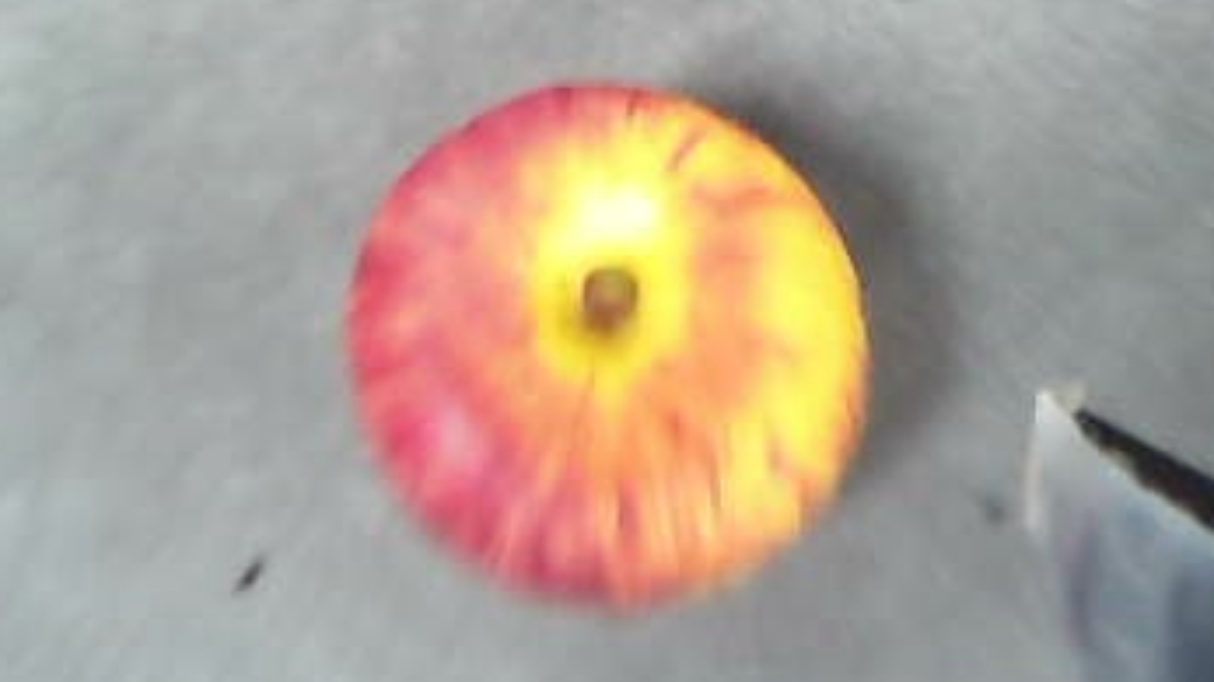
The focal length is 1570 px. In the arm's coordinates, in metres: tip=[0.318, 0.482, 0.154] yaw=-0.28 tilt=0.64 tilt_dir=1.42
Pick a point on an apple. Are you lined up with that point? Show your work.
Apple: pixel (613, 341)
Where the gripper would land, going straight down: (551, 482)
Gap right in the image ≈ 0.008 m
Gap up in the image ≈ 0.018 m
Image right, in the arm's axes = (cos(yaw), sin(yaw)) = (cos(-0.28), sin(-0.28)) = (0.961, -0.276)
Image up, in the arm's axes = (-sin(yaw), cos(yaw)) = (0.276, 0.961)
Move = gap right × image right + gap up × image up = 0.008 × (0.961, -0.276) + 0.018 × (0.276, 0.961) = (0.013, 0.015) m
New position = tip + move = (0.318, 0.482) + (0.013, 0.015) = (0.331, 0.497) m
Distance to move = √(0.013² + 0.015²) = 0.01985 m
Lined up (within 0.02 m)? 0.01985 < 0.02, so yes
